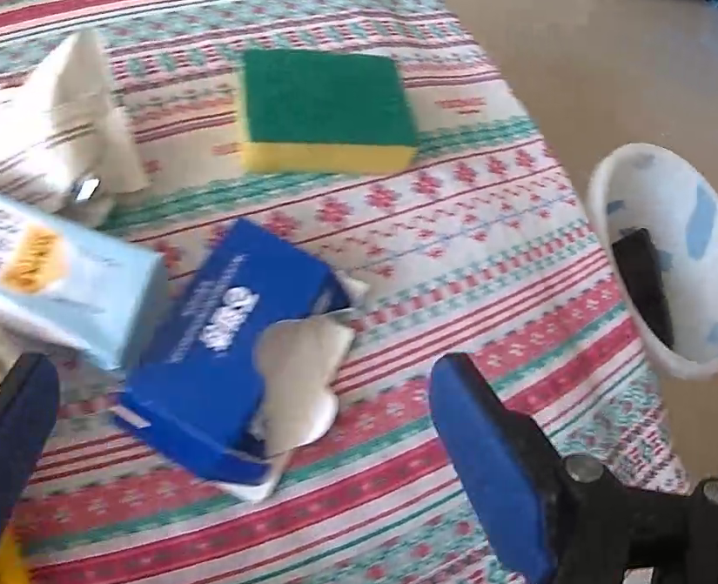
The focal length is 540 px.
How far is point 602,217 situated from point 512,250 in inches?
3.98

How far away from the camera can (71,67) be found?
7.57 inches

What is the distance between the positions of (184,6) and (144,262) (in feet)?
0.634

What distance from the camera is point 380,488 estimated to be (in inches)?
8.68

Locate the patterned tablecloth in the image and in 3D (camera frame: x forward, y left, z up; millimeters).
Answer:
(353, 525), at (212, -2, -98)

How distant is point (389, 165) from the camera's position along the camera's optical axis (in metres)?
0.270

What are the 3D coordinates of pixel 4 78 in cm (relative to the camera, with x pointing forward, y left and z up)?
(22.9, 19.1, 11.5)

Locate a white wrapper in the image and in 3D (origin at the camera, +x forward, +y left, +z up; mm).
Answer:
(49, 124), at (190, 129, 69)

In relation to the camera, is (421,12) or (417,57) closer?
(417,57)

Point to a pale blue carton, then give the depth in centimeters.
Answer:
[31,277], 17.0 centimeters

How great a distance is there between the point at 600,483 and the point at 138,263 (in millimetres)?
166

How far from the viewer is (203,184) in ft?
0.806

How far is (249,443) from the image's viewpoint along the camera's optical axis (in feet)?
0.646

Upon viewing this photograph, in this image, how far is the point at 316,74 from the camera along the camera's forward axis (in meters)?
0.253

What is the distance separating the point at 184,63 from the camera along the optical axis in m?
0.268

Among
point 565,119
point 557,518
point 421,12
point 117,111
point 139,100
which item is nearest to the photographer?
point 557,518

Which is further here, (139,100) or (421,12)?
(421,12)

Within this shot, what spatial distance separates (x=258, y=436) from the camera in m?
0.202

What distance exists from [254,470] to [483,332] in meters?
0.129

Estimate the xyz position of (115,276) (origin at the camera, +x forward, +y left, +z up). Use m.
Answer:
(0.180, 0.088, 0.004)

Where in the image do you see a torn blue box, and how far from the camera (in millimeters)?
(231, 342), 201 millimeters
